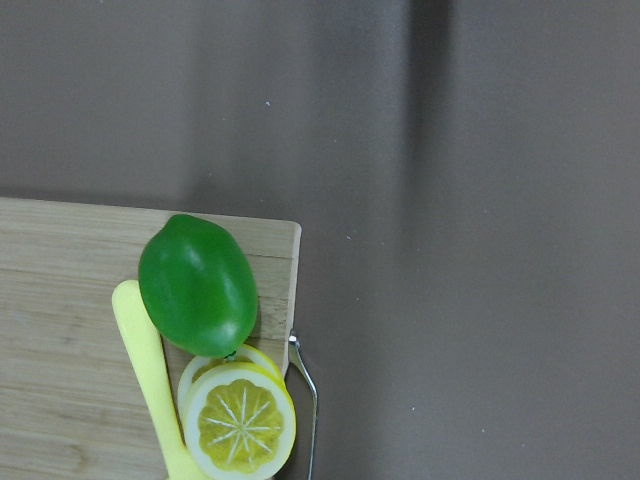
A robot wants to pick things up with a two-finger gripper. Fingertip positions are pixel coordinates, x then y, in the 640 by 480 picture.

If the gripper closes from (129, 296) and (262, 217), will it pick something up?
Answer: Yes

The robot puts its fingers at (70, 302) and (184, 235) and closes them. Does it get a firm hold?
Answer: No

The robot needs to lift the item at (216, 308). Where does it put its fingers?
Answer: [[133, 284], [278, 252]]

